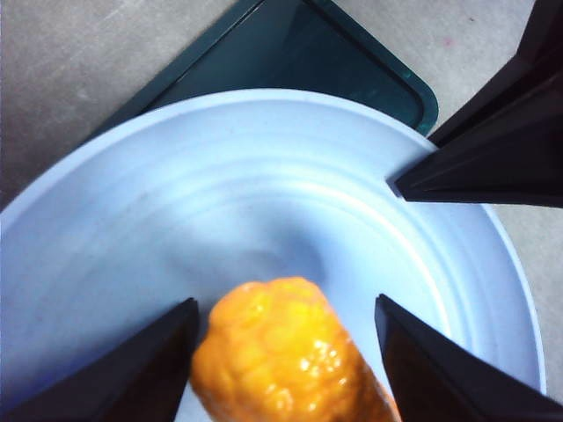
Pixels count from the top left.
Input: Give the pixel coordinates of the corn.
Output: [281, 352]
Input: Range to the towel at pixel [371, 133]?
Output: I don't see any towel in this image.
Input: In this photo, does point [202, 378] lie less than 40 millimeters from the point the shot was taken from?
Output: No.
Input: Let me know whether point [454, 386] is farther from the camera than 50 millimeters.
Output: Yes.
